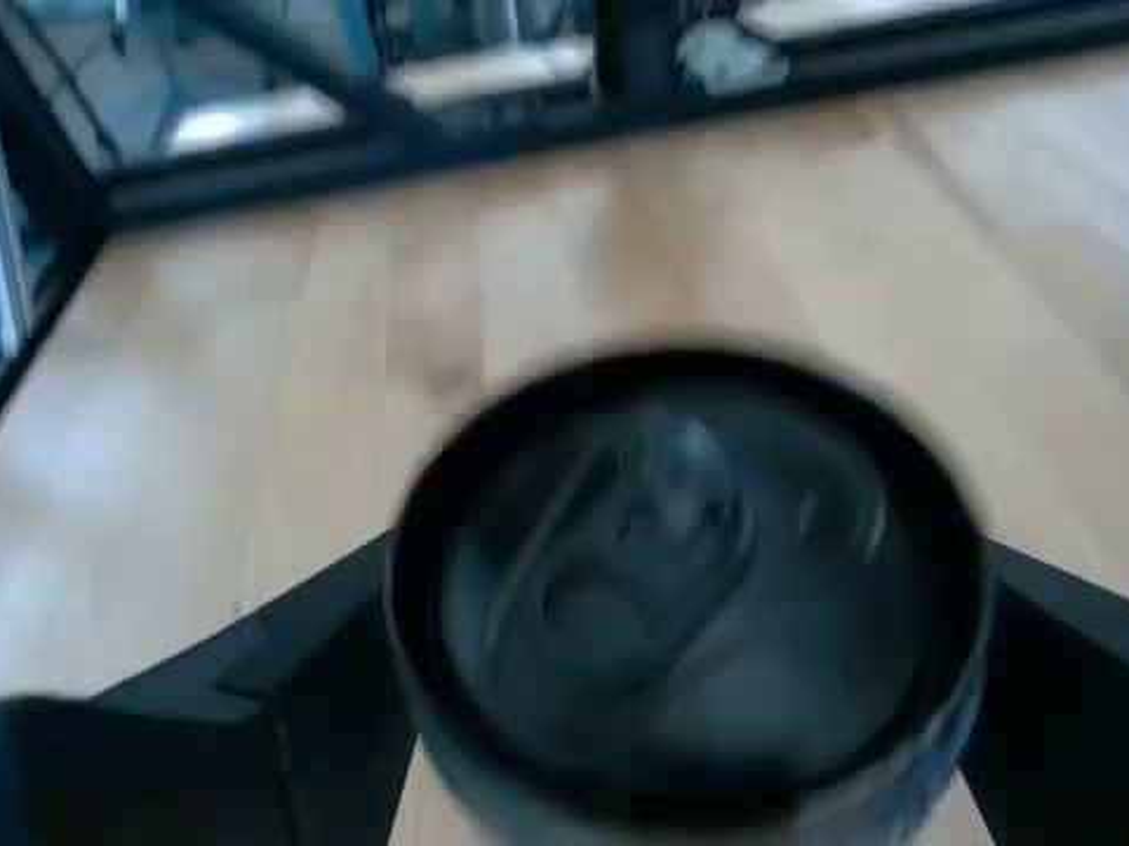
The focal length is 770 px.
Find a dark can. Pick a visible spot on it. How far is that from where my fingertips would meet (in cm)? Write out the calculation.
Where the fingertips would meet: pixel (666, 555), depth ~ 10.9 cm
Dark can: pixel (690, 600), depth ~ 7.7 cm
Ahead = object depth - fingertip depth = 7.7 - 10.9 = -3.2 cm
Right of the fingertips ~ -0.1 cm
Down from the fingertips ~ -0.1 cm
Straight-line distance = sqrt(ahead**2 + right**2 + down**2) = sqrt((-3.2)**2 + (-0.1)**2 + (-0.1)**2) = 3.2 cm
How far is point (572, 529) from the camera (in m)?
0.08
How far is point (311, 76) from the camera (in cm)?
42.9
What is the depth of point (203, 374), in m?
0.36
